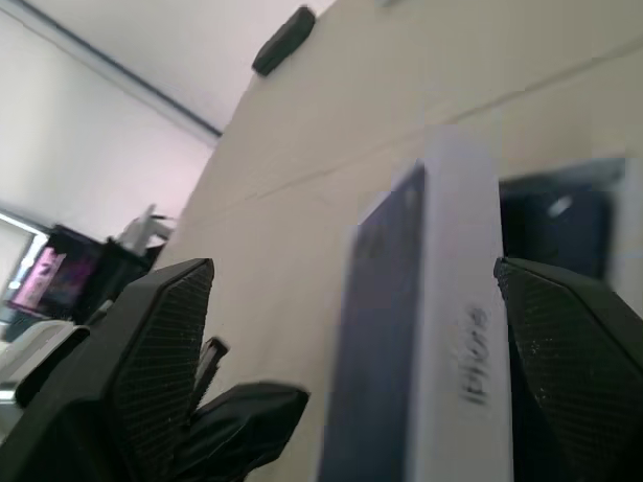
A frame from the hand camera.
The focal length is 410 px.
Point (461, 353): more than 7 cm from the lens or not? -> Yes
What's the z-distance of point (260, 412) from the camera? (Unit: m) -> 0.180 m
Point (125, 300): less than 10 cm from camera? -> Yes
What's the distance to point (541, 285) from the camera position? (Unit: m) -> 0.082 m
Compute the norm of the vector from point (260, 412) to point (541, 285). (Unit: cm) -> 13.7 cm
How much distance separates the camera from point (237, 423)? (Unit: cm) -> 17.5 cm
